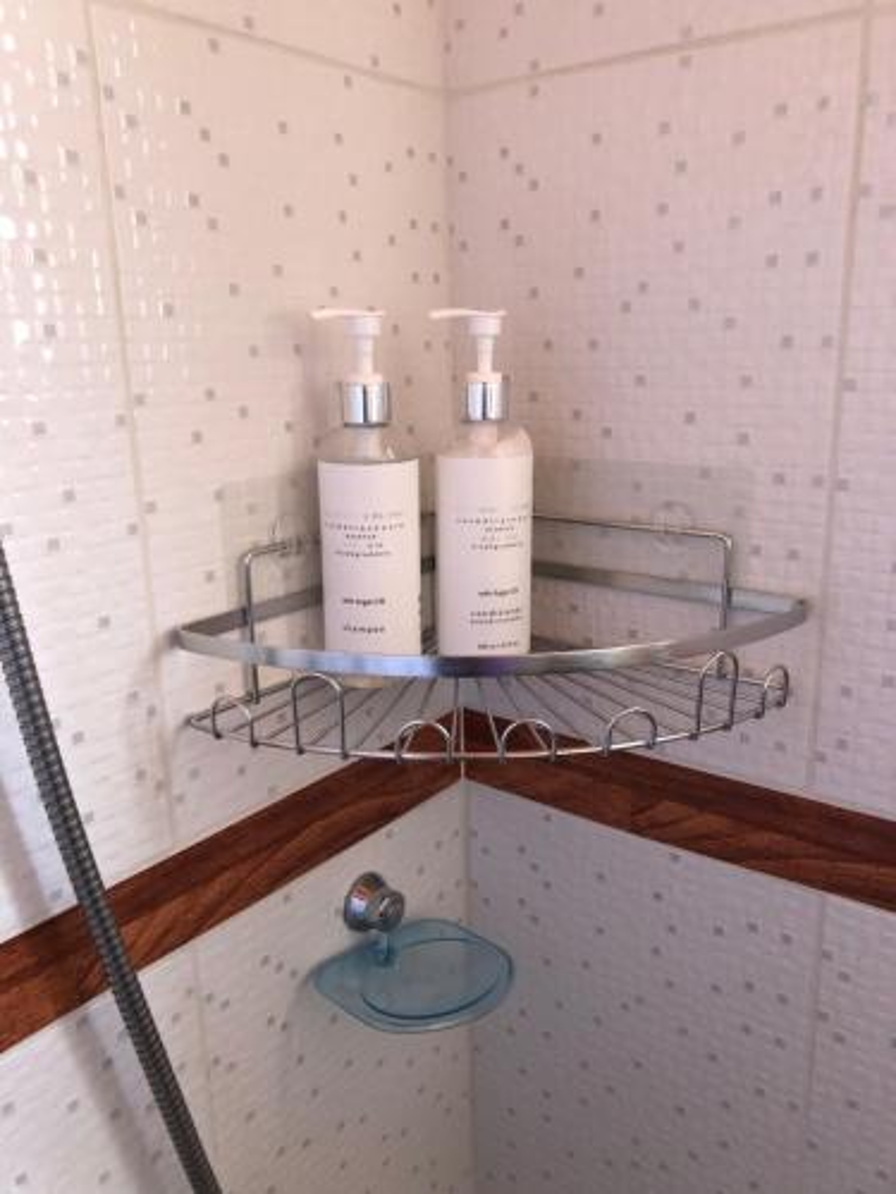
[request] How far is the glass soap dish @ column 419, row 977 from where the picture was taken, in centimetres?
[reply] 96 cm
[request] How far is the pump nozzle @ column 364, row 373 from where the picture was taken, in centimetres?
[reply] 83 cm
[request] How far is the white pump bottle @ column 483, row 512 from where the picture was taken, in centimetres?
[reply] 84 cm
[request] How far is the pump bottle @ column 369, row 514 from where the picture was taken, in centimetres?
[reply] 83 cm
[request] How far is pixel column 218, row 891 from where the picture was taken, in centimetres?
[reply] 86 cm
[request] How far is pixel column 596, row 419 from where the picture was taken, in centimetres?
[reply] 92 cm
